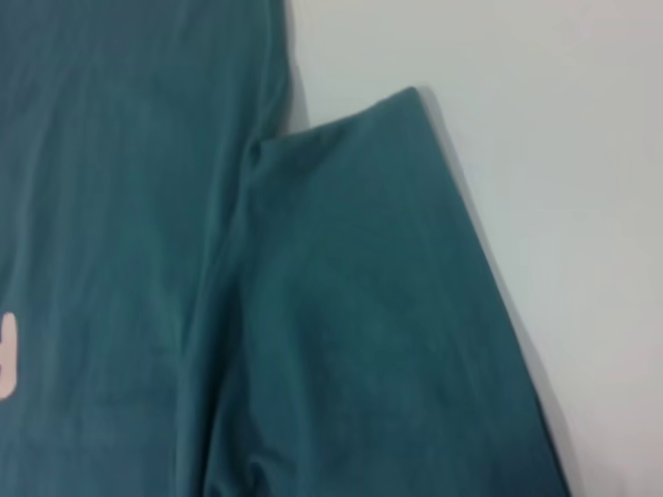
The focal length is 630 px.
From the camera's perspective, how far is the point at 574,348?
0.21 m

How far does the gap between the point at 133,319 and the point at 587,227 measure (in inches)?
8.18

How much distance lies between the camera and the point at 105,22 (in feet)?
1.30

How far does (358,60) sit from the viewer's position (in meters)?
0.29

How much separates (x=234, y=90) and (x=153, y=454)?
0.18 m

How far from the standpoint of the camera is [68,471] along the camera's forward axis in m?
0.29

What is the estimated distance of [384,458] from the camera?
0.23 metres

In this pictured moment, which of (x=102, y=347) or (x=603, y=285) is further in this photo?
(x=102, y=347)

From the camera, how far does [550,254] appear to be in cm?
22.2

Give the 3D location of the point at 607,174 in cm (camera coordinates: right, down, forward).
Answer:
(9.5, -2.7, 22.2)

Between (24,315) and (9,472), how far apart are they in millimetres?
82

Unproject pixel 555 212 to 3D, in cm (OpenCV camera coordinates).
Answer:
(7.8, -1.3, 22.6)

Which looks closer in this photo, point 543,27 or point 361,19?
point 543,27

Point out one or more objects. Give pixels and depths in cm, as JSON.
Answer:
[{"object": "sleeve", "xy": [383, 312], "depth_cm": 24.5}, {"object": "table", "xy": [559, 155], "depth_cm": 23.2}]

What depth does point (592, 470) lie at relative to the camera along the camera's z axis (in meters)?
0.20

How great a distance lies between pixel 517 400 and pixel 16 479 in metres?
0.24

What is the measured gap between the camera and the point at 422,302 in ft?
0.78

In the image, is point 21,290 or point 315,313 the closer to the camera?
point 315,313
